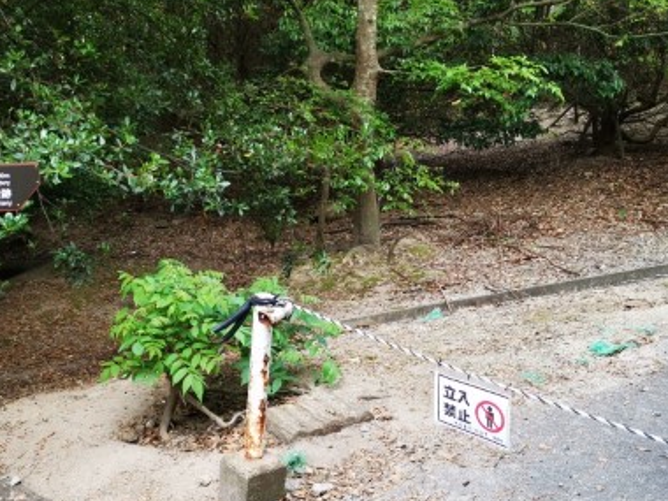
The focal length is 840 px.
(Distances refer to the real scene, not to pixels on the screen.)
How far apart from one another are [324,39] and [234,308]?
6.66 m

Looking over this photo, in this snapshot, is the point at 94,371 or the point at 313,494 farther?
the point at 94,371

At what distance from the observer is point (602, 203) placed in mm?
13925

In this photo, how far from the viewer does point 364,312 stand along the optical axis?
9346 millimetres

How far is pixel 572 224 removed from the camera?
12.9m

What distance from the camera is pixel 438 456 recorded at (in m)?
5.03

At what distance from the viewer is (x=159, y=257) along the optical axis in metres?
13.2

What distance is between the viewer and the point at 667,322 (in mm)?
7400

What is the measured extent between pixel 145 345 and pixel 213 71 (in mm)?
3673

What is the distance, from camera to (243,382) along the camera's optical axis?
18.7ft

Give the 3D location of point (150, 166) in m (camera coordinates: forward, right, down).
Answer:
(6.11, -1.31, -0.60)

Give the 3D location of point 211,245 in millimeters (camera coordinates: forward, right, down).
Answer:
(13761, -1978, -78)

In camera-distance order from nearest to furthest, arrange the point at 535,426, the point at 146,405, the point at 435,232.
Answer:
the point at 535,426 → the point at 146,405 → the point at 435,232

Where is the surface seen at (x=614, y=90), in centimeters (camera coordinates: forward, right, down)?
(1373, 457, -260)

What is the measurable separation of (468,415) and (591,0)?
928 cm

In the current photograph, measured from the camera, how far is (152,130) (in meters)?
7.65

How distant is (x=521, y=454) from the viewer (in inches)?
194

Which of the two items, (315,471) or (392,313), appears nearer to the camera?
(315,471)

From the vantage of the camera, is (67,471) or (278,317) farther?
(67,471)

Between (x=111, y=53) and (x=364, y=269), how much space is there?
451 centimetres

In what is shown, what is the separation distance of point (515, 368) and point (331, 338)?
6.28 feet

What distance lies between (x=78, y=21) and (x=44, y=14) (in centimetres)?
30

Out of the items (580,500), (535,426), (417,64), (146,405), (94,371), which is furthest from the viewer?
(417,64)
